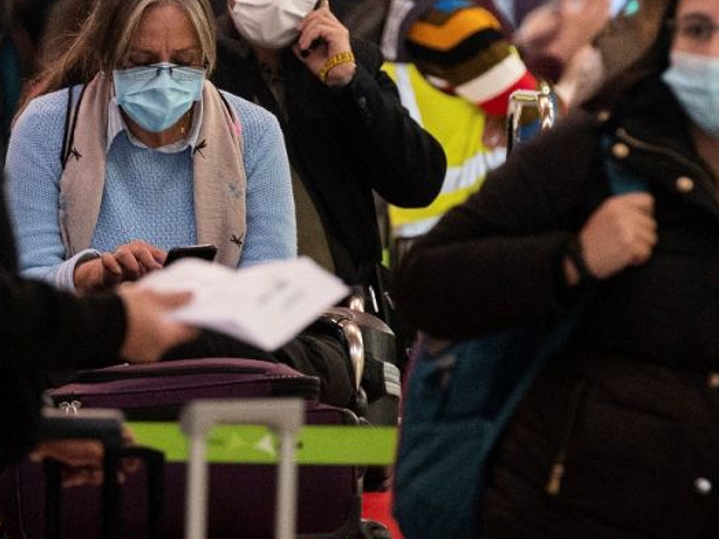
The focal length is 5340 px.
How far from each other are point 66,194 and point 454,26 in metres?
3.39

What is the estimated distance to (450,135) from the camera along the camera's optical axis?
44.8 ft

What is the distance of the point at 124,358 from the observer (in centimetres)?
649

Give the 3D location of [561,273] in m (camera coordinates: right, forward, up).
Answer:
(0.26, 6.91, -0.01)

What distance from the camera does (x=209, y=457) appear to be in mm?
7140

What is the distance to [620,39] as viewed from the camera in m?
14.8

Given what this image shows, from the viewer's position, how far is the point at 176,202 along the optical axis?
1043cm

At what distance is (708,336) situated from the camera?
7075 millimetres

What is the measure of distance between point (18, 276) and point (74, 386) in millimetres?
3092

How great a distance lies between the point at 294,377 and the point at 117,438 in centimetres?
226

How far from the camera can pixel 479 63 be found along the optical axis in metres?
13.6

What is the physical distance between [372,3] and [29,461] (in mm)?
6024

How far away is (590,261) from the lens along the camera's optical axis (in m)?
6.85

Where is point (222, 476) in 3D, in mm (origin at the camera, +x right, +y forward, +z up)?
(-247, 9654, -375)

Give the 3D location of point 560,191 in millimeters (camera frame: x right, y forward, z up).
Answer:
(275, 7304, 107)

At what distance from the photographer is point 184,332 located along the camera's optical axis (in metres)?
6.45

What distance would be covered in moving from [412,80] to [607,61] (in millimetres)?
1031
